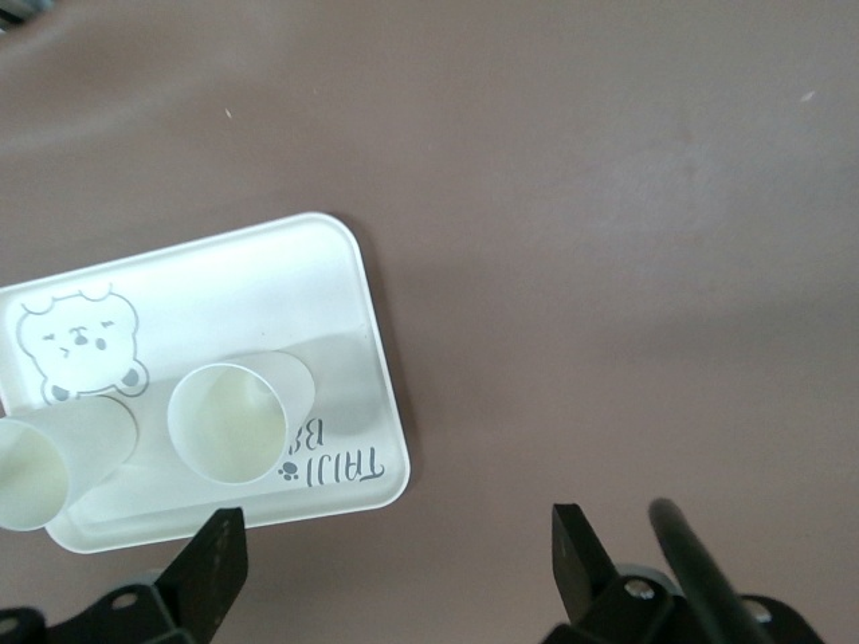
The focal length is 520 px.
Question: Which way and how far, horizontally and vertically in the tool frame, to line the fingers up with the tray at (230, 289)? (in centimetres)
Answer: left by 13.6 centimetres and up by 6.0 centimetres

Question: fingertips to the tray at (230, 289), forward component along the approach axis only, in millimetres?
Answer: 228 millimetres

